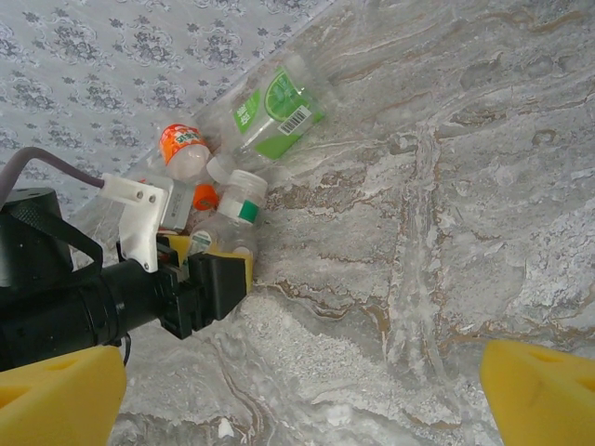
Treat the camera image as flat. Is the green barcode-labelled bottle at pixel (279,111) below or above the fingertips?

above

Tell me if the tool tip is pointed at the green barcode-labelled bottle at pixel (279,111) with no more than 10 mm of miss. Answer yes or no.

no

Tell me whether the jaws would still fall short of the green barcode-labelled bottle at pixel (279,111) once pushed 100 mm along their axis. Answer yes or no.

yes

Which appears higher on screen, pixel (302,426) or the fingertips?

the fingertips

